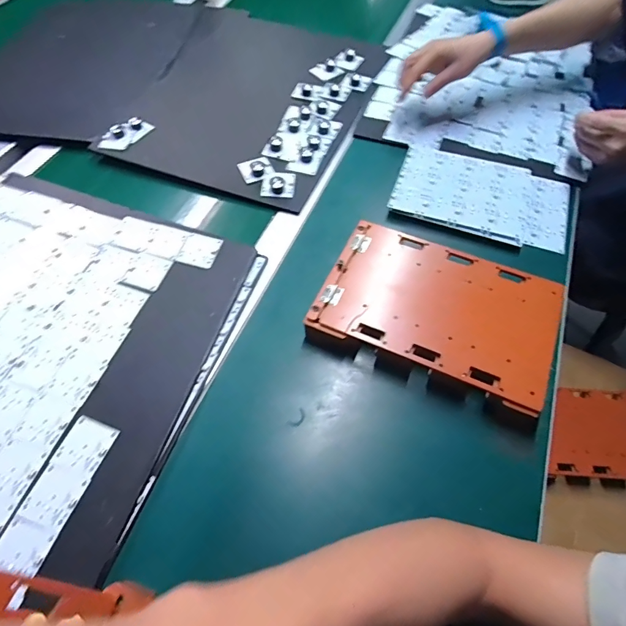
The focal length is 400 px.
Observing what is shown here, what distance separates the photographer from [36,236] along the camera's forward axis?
1.650 ft

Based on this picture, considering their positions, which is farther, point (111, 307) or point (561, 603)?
point (111, 307)

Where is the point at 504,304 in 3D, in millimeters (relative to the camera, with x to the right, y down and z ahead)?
(209, -9, 439)

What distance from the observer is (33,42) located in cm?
83.6

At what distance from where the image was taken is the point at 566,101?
649 millimetres

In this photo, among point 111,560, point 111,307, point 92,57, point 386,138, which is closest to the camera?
point 111,560

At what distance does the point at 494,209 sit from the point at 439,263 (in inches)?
5.53

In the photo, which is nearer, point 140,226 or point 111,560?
point 111,560

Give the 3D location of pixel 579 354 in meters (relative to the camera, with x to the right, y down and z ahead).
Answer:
(0.520, 0.081, 0.786)

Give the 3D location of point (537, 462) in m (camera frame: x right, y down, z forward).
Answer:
(0.221, 0.147, 0.396)

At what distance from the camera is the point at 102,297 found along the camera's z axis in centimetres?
46.9

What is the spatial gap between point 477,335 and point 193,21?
33.56 inches

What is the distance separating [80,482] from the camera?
374 mm

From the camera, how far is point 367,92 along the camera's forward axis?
69.5cm

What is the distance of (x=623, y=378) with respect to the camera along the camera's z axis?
2.471ft

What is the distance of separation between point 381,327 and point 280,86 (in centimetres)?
57.7

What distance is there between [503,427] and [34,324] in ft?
1.69

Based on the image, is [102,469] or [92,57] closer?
[102,469]

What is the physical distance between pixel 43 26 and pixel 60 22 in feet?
0.11

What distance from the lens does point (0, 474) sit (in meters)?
0.37

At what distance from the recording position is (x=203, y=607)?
17.5 cm

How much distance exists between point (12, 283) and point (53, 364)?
0.399 ft

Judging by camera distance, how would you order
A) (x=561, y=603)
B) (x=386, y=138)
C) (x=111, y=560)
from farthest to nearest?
(x=386, y=138) > (x=111, y=560) > (x=561, y=603)
